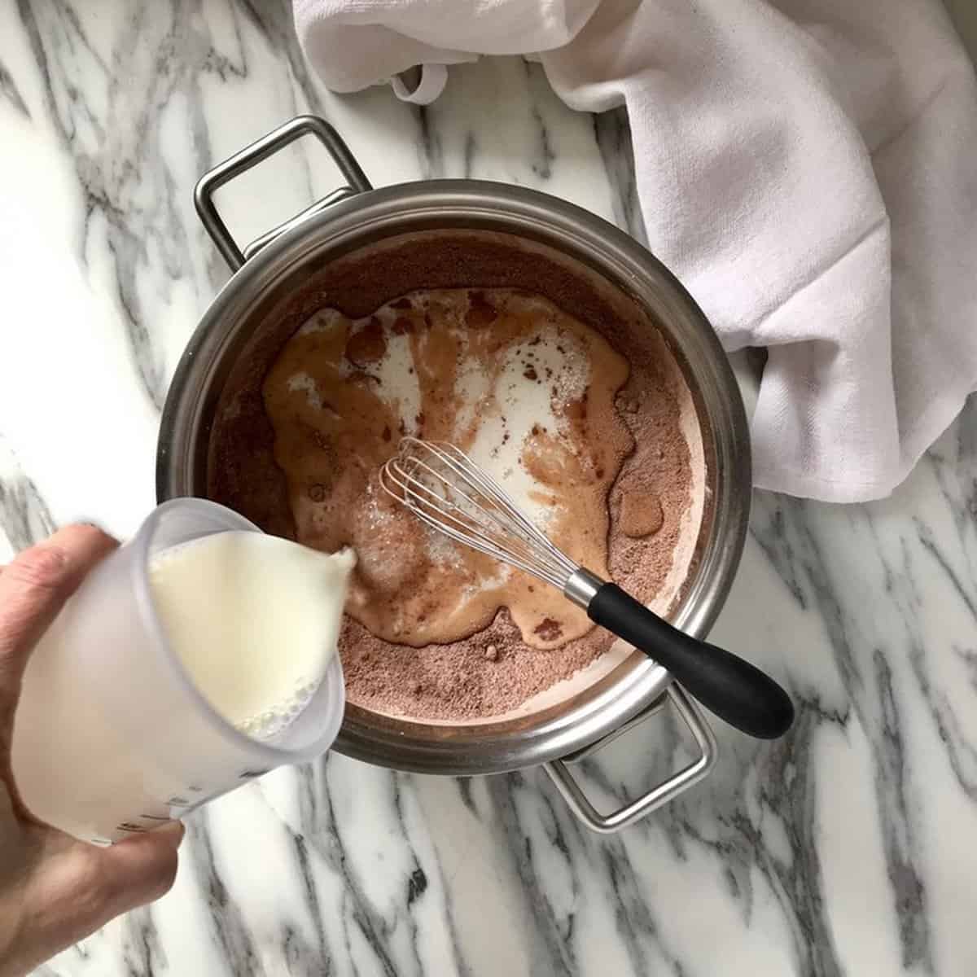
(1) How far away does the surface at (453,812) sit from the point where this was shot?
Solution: 657 millimetres
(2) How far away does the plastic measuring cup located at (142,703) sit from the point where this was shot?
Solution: 489 millimetres
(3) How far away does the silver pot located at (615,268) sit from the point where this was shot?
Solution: 609 millimetres
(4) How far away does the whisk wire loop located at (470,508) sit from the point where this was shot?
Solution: 674 millimetres
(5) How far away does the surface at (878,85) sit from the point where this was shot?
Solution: 646 millimetres
